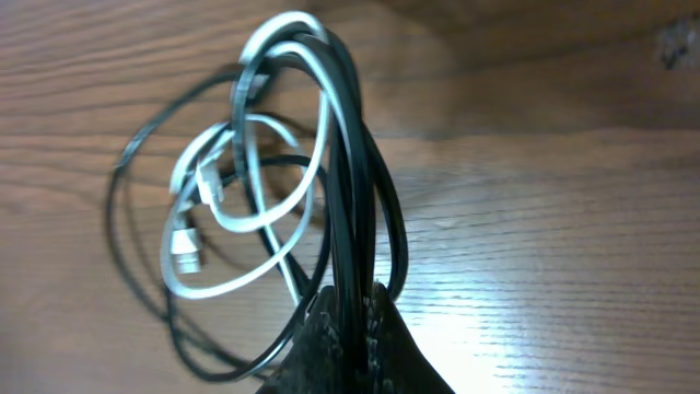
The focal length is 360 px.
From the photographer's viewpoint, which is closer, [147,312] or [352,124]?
[352,124]

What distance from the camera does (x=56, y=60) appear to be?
0.217m

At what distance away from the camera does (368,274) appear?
0.274 feet

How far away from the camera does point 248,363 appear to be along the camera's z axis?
0.211 m

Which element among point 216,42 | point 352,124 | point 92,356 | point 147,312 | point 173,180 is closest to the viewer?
point 352,124

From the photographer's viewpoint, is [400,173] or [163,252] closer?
[400,173]

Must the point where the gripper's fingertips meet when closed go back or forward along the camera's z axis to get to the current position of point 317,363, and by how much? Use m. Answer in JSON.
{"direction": "back", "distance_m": 0.035}

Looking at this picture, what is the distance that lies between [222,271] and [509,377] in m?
0.158

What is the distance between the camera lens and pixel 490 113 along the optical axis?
0.145 metres

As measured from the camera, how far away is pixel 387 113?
15.8 cm

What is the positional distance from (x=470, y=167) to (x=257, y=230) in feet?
0.369

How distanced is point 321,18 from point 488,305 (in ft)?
0.493

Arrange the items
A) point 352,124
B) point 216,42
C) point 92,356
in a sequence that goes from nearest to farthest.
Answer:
point 352,124 → point 216,42 → point 92,356

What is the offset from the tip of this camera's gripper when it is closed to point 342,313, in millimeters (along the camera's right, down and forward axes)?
(-1, -8, -14)

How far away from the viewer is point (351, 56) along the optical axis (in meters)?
0.157

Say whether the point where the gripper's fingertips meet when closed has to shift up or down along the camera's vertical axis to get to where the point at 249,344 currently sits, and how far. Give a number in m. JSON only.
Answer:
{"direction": "down", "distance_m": 0.053}

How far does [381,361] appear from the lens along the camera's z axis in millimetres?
66

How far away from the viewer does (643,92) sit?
0.127 m

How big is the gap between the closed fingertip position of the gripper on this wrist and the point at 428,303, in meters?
0.085

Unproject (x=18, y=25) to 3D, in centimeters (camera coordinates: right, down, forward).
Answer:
(-20.6, -10.6, 22.1)

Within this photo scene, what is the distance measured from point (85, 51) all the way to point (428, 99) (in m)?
0.202

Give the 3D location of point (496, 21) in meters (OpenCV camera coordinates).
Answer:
(0.058, -0.068, 0.138)

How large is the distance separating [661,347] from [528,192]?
8.0 centimetres

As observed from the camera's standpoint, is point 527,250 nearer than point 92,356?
Yes

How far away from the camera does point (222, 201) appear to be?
0.196 metres

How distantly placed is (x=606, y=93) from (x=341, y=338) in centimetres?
13.1

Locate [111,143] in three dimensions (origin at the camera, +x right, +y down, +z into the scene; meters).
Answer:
(-0.144, -0.031, 0.215)
